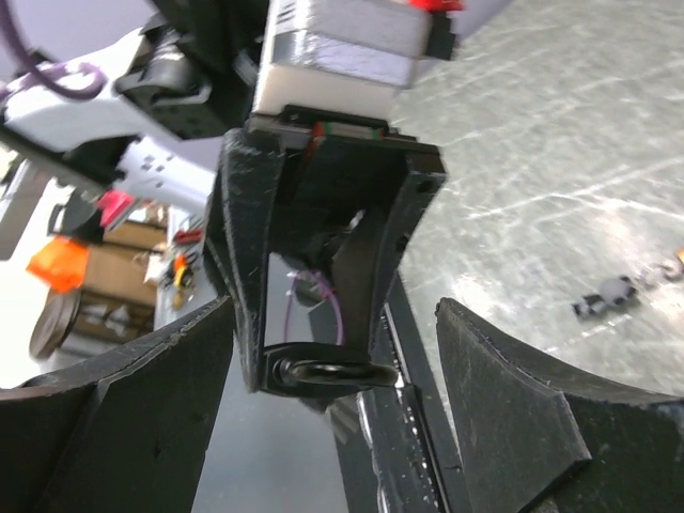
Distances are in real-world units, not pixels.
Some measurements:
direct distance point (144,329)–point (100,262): 44.5 cm.
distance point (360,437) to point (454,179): 36.8 cm.
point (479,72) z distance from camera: 63.8 cm.
